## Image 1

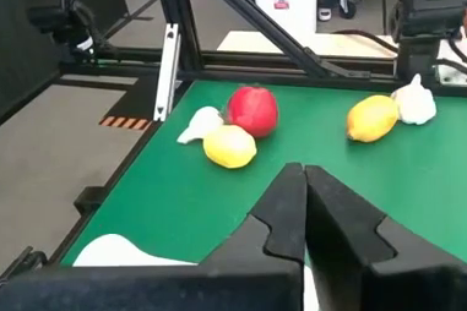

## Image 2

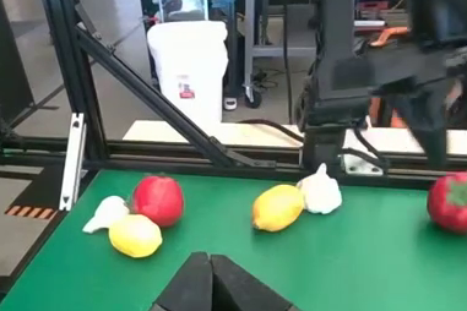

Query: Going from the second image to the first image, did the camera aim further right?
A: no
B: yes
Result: A
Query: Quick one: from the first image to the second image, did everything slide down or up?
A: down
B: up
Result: A
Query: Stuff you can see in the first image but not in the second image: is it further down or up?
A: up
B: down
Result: B
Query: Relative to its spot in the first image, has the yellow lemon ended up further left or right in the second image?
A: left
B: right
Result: A
